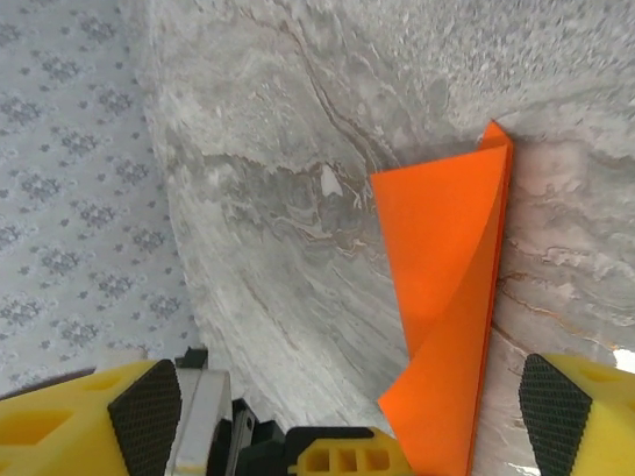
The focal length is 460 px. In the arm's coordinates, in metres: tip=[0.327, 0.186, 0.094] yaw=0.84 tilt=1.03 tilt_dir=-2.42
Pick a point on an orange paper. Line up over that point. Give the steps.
Orange paper: pixel (442, 206)
Spot straight below the gripper: (583, 274)
Offset right in the image ≈ -0.053 m
Offset up in the image ≈ 0.007 m
Image right, in the arm's axes = (cos(yaw), sin(yaw)) = (cos(0.84), sin(0.84)) = (0.667, 0.745)
Image up, in the arm's axes = (-sin(yaw), cos(yaw)) = (-0.745, 0.667)
Move = offset right · image right + offset up · image up = -0.053 · (0.667, 0.745) + 0.007 · (-0.745, 0.667) = (-0.041, -0.035) m
Target = tip + move = (0.327, 0.186) + (-0.041, -0.035) = (0.286, 0.151) m
Length of the move = √((-0.041)² + (-0.035)²) = 0.054 m
Lined up before moving (within 0.02 m)? 0.054 ≥ 0.02, so no
